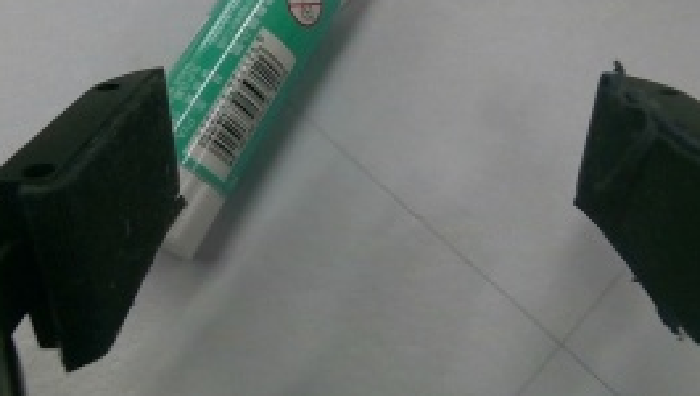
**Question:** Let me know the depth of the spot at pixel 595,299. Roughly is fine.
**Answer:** About 118 millimeters.

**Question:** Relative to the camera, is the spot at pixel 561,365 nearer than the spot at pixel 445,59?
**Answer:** Yes.

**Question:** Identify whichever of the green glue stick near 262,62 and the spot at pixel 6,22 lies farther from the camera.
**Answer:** The spot at pixel 6,22 is more distant.

